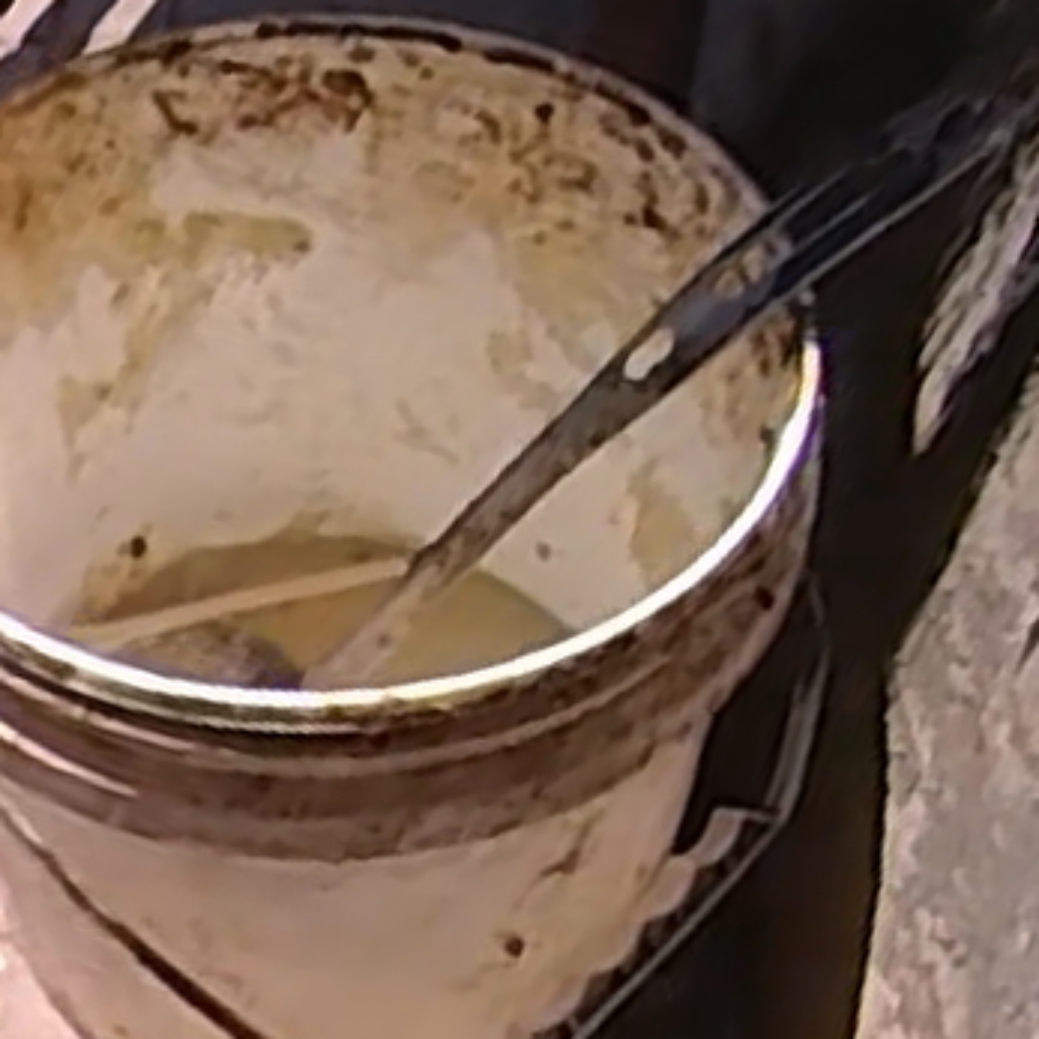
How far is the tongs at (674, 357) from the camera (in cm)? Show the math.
Edge pixels: (303, 681), (1003, 97)
Actual span ≈ 21.3 cm
Span in pixels = √((1003 - 303)² + (681 - 97)²) = 912 px
Focal length ≈ 2080 px
Depth = focal length · actual span / span in pixels = 2080 · 21.3 / 912 = 48.6 cm
